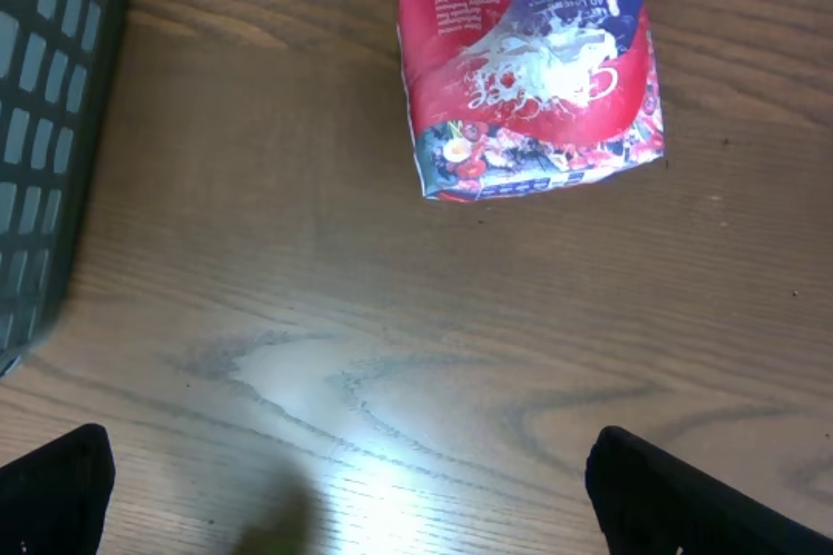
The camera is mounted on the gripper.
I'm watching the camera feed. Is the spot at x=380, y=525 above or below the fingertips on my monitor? Below.
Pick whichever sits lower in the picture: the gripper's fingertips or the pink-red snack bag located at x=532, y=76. The gripper's fingertips.
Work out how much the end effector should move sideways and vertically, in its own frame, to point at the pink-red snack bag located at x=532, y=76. Right by 0.099 m, up by 0.052 m.
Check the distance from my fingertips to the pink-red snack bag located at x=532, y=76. 0.240 m.
